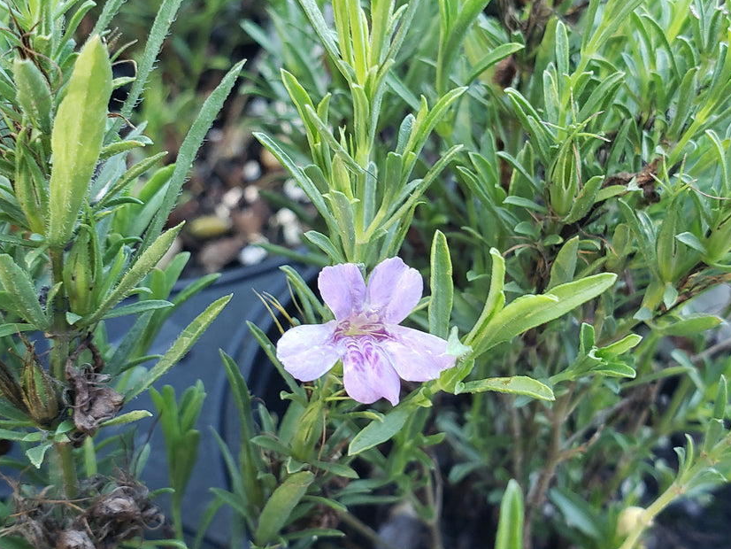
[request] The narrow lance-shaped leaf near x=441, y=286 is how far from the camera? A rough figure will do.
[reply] 7 in.
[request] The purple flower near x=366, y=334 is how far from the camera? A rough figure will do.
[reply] 7 in.
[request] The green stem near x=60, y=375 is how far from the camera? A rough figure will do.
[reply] 7 in.
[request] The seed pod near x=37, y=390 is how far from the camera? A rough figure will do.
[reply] 7 in.
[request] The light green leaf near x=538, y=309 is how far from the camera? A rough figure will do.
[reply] 6 in.
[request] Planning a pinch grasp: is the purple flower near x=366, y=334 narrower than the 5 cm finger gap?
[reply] Yes.
